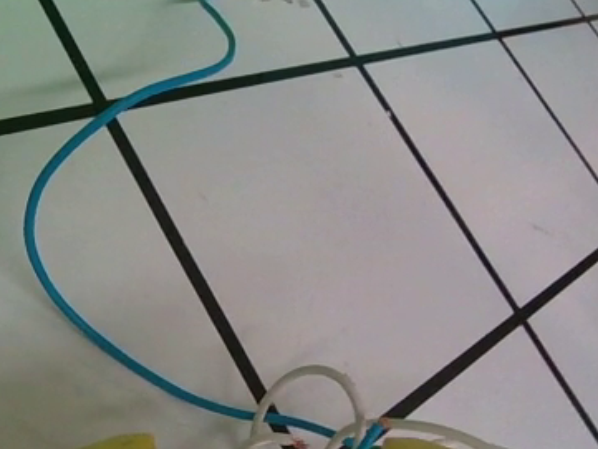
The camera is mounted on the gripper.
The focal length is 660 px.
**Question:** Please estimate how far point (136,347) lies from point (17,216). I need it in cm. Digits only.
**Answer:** 4

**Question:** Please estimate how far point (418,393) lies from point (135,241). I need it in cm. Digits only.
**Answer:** 8

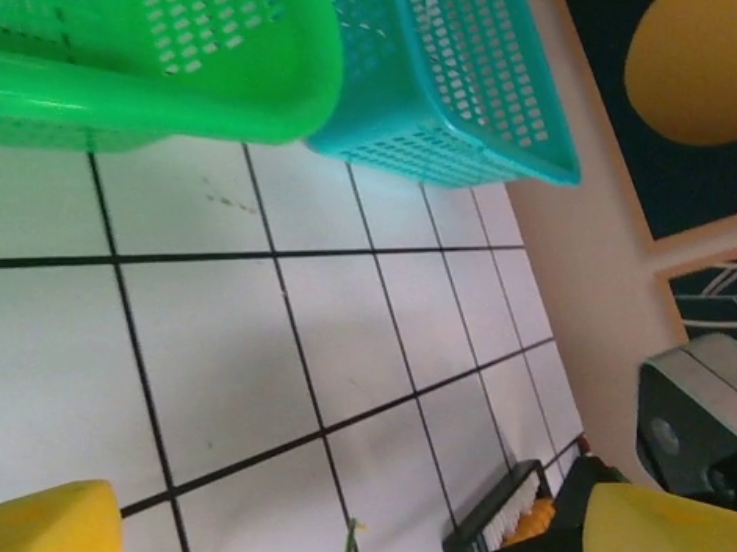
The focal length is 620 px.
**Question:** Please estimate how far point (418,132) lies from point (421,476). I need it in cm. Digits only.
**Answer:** 21

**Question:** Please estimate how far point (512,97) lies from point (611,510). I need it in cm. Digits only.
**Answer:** 49

